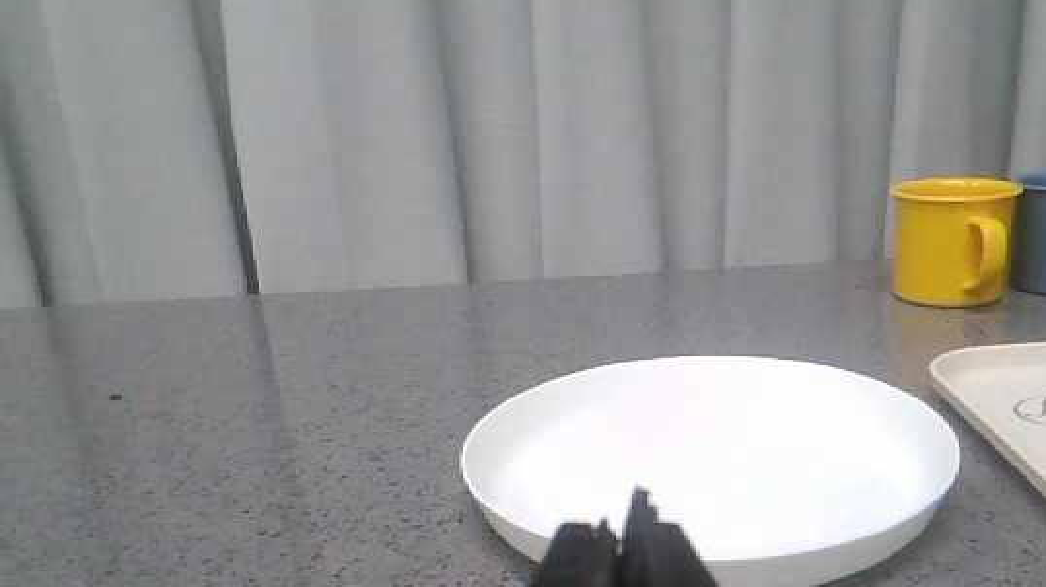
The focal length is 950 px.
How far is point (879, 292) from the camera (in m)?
0.629
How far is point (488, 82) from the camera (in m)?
0.665
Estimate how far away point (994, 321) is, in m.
0.556
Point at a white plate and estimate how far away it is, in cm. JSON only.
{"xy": [798, 473], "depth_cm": 37.4}
